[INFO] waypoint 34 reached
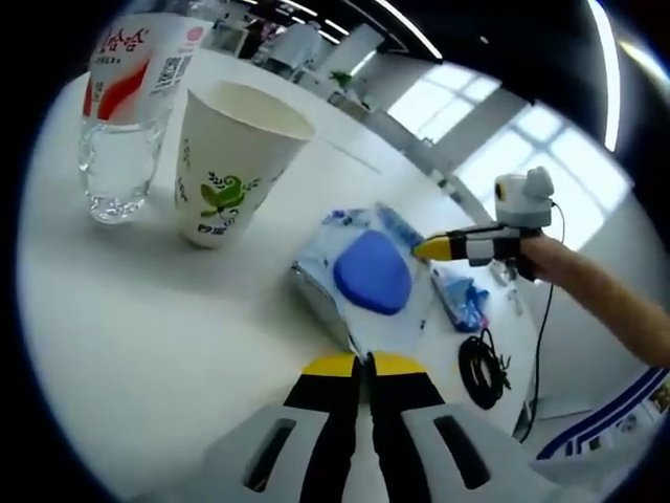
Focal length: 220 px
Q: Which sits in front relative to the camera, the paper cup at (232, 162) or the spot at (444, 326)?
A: the paper cup at (232, 162)
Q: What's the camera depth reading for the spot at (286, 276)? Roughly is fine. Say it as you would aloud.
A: fourteen centimetres
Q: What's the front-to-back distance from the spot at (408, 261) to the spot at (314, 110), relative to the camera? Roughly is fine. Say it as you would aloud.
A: twenty-six centimetres
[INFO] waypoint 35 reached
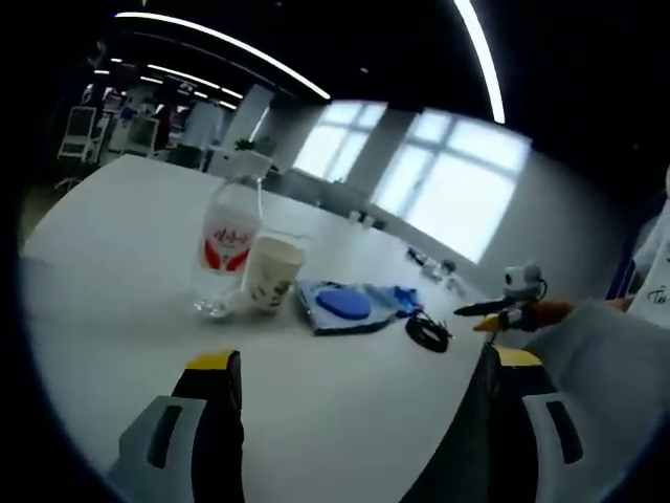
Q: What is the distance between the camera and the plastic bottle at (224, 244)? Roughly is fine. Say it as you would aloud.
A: eighteen centimetres
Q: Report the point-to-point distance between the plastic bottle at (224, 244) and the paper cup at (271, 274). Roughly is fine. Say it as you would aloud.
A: seven centimetres
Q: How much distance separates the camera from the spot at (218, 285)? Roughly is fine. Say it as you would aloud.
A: nineteen centimetres
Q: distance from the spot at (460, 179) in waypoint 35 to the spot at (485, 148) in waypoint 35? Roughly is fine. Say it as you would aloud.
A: fifty-seven centimetres
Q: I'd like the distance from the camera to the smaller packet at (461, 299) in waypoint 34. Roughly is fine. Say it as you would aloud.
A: twenty-six centimetres
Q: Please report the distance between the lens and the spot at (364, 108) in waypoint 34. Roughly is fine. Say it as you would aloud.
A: two hundred seventy-five centimetres
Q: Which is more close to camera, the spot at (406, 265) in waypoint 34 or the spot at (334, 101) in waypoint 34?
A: the spot at (406, 265) in waypoint 34
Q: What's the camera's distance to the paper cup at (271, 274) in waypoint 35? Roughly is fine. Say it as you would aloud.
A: twenty-four centimetres
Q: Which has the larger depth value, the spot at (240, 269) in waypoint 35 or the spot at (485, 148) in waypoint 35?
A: the spot at (485, 148) in waypoint 35
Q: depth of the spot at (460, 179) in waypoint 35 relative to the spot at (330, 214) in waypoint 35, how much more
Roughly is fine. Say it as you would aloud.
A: ninety-nine centimetres
